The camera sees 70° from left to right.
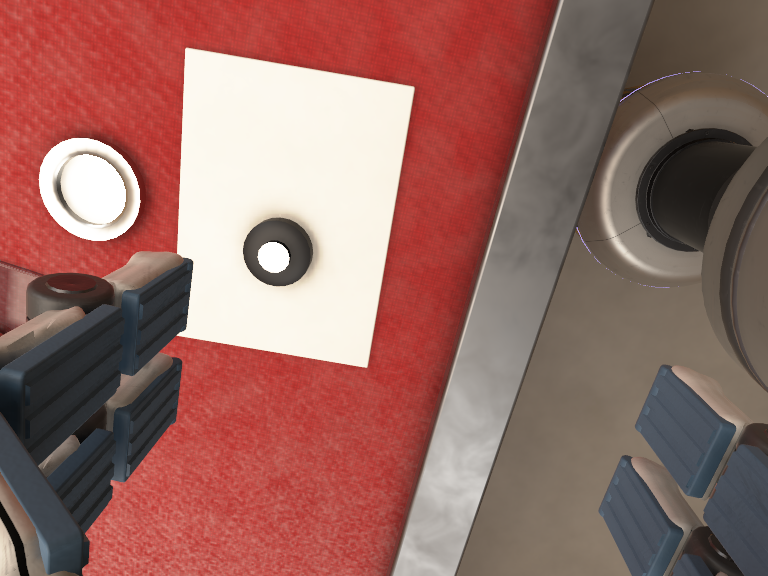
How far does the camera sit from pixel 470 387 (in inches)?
23.18

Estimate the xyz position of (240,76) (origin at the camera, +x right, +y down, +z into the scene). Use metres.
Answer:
(-0.136, -0.201, 0.525)

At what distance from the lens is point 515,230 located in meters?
0.53

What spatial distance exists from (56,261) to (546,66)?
53.7cm

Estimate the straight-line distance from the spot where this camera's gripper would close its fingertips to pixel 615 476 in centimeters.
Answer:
6.1

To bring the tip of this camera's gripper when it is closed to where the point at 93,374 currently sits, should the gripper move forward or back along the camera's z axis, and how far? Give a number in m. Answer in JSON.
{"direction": "back", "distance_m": 0.048}

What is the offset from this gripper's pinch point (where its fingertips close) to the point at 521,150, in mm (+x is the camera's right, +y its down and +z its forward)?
(120, -154, 362)

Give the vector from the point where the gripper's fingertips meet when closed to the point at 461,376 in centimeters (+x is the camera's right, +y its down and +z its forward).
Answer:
(7.6, 6.6, 43.9)

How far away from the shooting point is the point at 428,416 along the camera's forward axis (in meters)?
0.64

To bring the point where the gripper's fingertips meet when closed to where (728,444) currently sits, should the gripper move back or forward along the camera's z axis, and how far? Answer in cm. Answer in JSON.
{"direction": "back", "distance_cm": 3.0}

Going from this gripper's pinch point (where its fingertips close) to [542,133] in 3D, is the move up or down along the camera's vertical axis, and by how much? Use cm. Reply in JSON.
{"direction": "up", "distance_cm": 16.8}

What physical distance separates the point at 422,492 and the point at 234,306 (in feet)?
0.99

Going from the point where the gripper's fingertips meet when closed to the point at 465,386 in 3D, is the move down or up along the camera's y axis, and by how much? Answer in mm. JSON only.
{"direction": "down", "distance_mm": 77}

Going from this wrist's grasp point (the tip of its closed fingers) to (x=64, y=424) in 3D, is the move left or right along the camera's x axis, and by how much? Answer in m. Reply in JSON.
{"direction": "left", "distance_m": 0.060}

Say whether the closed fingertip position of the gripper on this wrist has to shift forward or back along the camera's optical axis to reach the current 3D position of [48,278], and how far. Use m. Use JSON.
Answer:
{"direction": "back", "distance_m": 0.039}

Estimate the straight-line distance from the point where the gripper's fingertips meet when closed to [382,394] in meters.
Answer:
0.49

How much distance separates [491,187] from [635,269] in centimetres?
51.9

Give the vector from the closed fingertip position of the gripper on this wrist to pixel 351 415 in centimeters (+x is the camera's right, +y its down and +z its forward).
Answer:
(-4.4, 12.1, 49.6)

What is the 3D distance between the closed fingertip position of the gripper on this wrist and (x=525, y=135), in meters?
0.41

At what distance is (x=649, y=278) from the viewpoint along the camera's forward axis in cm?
95.8
